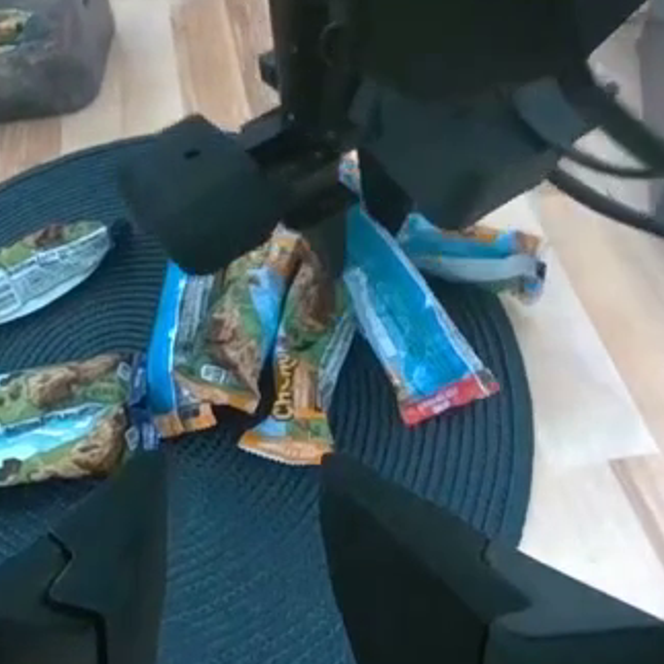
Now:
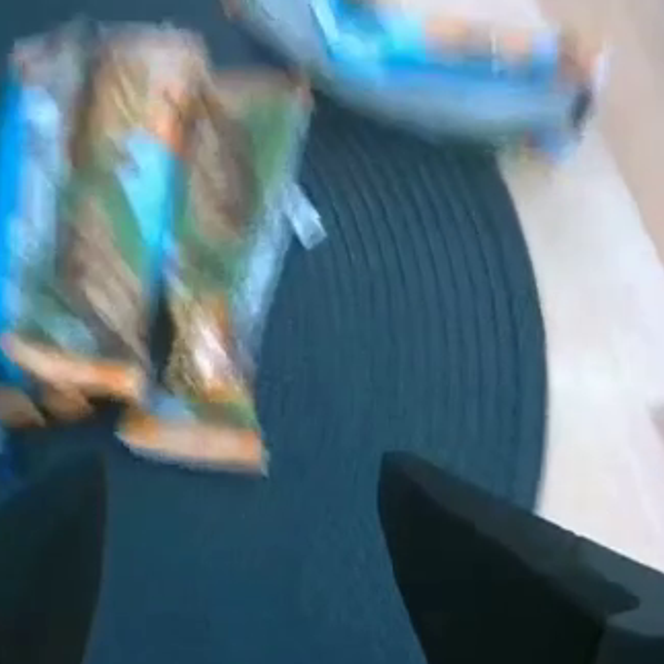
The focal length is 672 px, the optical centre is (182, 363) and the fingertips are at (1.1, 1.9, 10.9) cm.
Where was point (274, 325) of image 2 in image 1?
[344, 389]
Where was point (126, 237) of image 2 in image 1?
[252, 325]
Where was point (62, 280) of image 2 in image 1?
[210, 345]
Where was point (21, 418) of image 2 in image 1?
[170, 427]
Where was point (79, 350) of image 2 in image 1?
[219, 384]
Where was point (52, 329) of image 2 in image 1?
[201, 372]
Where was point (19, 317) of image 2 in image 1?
[179, 365]
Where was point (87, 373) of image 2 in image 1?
[223, 398]
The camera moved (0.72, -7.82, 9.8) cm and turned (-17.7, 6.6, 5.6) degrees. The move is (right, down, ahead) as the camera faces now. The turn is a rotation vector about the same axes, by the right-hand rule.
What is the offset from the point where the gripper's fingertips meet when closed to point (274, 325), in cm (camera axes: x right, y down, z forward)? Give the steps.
Match in image 1: (344, 389)
Lens distortion: small
Without the rotation = (344, 389) rotated by (17.7, -6.6, -5.6) degrees = (260, 166)
Disparity in y = 166 - 325 = -159 px
Pixels from centre = 166 - 363 = -197 px
Depth = (focal length × move down - pixels from centre × move ahead) / disparity = (672 × (-7.82) - (-197) × 9.8) / (-159) = (-5255.04 - (-1930.6)) / (-159) = -3324.44 / (-159) = 20.9 cm
Right of the camera = (x - centre x) × depth / focal length = (274 - 182) × 20.9 / 672 = 2.9 cm
Down from the camera = (y - centre y) × depth / focal length = (325 - 363) × 20.9 / 672 = -1.2 cm
Offset = (right, down, depth) - fingertips = (2.9, -1.2, 20.9) - (1.1, 1.9, 10.9) = (1.8, -3.1, 10.0) cm
Would the fingertips close on that exact spot? no
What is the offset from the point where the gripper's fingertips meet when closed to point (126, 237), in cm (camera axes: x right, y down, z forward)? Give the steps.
Match in image 1: (252, 325)
Lens distortion: small
Without the rotation = (252, 325) rotated by (17.7, -6.6, -5.6) degrees = (161, 103)
Disparity in y = 103 - 237 = -134 px
Pixels from centre = 103 - 363 = -260 px
Depth = (focal length × move down - pixels from centre × move ahead) / disparity = (672 × (-7.82) - (-260) × 9.8) / (-134) = (-5255.04 - (-2548)) / (-134) = -2707.04 / (-134) = 20.2 cm
Right of the camera = (x - centre x) × depth / focal length = (126 - 182) × 20.2 / 672 = -1.7 cm
Down from the camera = (y - centre y) × depth / focal length = (237 - 363) × 20.2 / 672 = -3.8 cm
Offset = (right, down, depth) - fingertips = (-1.7, -3.8, 20.2) - (1.1, 1.9, 10.9) = (-2.8, -5.7, 9.3) cm
Would the fingertips close on that exact spot? no
